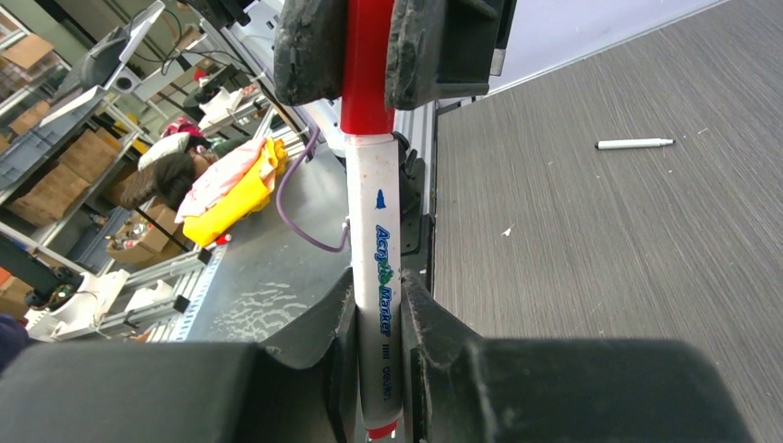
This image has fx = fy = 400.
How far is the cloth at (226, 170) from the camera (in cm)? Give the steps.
Actual size ≈ 27.3 cm
Opposite edges: (175, 220), (260, 139)
Apparent size = √((260 - 175)² + (220 - 139)²) = 117 px
Distance = focal length · actual size / apparent size = 400 · 27.3 / 117 = 93.3 cm
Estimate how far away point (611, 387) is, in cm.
3.1
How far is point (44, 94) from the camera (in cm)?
357.2
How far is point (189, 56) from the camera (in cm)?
77.8
